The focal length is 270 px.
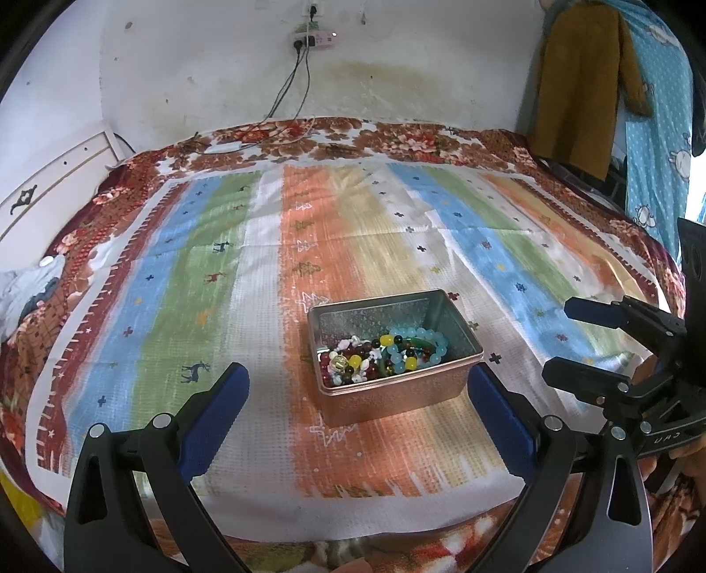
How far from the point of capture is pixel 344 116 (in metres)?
0.983

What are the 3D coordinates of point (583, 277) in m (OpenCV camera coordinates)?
(0.488, -0.029, 0.435)

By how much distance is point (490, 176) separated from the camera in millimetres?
833

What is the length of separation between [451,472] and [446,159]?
963 millimetres

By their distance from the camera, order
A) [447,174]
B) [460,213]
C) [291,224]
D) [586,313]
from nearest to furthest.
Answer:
[586,313] < [291,224] < [460,213] < [447,174]

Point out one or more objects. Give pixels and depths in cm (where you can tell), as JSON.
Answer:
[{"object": "wall power strip", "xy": [313, 39]}, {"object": "floral blanket", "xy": [397, 141], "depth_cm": 92.5}, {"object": "pale turquoise bead bracelet", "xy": [441, 341]}, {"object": "brown garment", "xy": [582, 79]}, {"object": "striped woven cloth", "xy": [176, 282], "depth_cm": 35.0}, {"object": "rectangular metal tin", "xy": [392, 392], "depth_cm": 20.3}]

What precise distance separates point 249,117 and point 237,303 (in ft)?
3.188

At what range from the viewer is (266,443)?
0.661 ft

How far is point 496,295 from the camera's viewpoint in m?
0.374

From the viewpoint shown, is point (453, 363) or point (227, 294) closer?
point (453, 363)

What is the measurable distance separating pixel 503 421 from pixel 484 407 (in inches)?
0.58

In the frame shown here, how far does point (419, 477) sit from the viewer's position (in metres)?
0.181

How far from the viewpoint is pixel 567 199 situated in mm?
784

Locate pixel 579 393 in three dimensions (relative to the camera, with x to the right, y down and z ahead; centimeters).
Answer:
(11.2, 5.2, 9.5)

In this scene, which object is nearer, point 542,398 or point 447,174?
point 542,398

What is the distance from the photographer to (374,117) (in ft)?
3.323

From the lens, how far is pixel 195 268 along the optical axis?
0.374 metres

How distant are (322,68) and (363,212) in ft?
2.651
